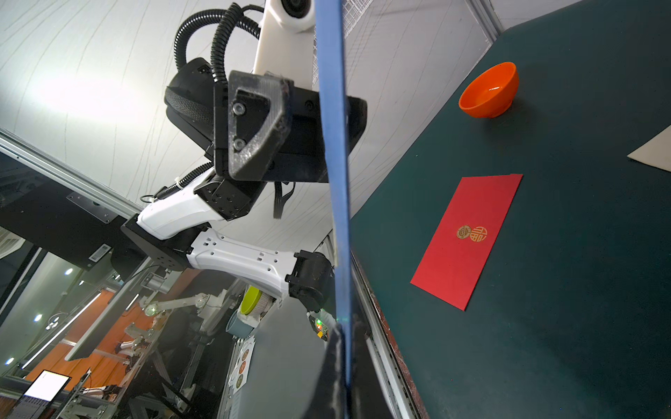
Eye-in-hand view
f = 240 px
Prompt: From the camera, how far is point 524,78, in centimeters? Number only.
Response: 48.9

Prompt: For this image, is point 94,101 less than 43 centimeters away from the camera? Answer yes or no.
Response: no

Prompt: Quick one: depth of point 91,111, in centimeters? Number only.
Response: 55.7

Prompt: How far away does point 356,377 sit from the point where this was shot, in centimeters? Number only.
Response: 6.9

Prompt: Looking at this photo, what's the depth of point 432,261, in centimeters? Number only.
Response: 40.3

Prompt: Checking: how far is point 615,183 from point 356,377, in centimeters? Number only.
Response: 37.9

